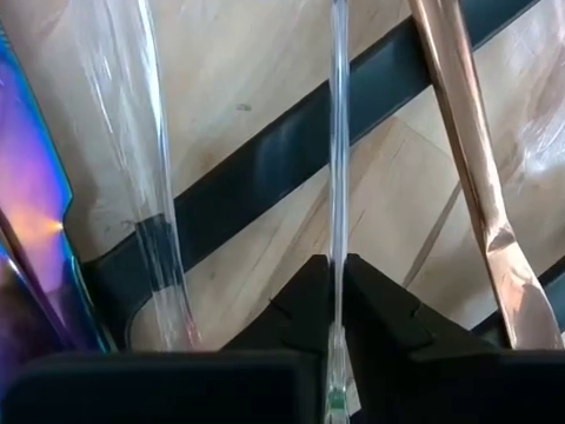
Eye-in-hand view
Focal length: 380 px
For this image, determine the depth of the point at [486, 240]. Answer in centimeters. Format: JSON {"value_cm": 11.0}
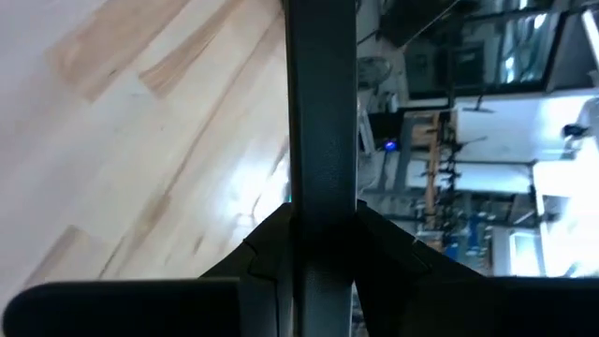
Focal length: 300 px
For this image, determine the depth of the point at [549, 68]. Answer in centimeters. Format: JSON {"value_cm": 367.1}
